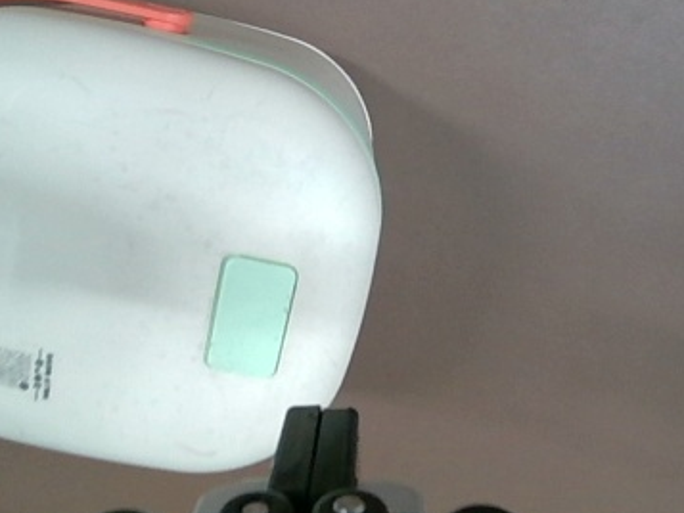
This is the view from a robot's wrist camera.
The width of the small pale green button at (253, 303) is 2.5 cm.
From the lens, the small pale green button at (253, 303) is about 25.0 cm away.
